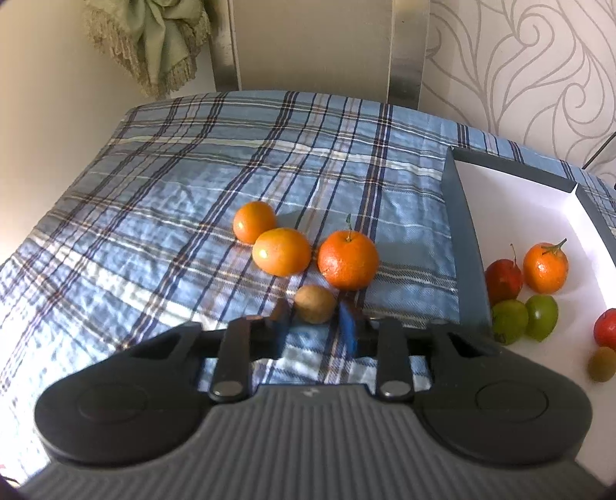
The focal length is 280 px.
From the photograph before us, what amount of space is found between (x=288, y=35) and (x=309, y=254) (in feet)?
1.37

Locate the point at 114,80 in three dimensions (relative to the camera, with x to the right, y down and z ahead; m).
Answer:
(-0.367, -0.288, 0.374)

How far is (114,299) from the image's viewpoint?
0.17 m

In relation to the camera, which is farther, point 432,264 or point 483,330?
point 432,264

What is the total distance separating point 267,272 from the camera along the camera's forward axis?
0.18 meters

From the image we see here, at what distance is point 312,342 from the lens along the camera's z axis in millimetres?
156

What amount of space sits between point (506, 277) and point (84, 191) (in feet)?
1.44

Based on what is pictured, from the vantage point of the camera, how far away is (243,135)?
33.3cm

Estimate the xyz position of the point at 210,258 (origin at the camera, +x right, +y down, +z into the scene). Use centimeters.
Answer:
(-7.5, 1.6, 20.1)

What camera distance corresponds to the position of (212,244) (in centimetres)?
21.0

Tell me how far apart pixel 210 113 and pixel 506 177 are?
1.260 feet

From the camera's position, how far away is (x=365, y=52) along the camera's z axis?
1.262 feet

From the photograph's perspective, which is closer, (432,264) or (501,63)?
(432,264)

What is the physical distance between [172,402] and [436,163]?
0.31 m

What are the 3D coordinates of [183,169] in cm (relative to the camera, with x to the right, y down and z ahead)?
(-14.3, -7.5, 29.0)

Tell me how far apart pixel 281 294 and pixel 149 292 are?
9.7 cm

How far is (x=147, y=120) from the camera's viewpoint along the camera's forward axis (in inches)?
15.35

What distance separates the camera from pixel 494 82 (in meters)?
0.38

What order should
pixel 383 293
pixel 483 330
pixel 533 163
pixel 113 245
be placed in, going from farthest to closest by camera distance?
pixel 533 163 → pixel 113 245 → pixel 383 293 → pixel 483 330

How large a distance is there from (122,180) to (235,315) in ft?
0.80

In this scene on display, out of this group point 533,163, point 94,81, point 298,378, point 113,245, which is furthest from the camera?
point 94,81

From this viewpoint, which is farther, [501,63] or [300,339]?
[501,63]

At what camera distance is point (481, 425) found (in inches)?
1.56
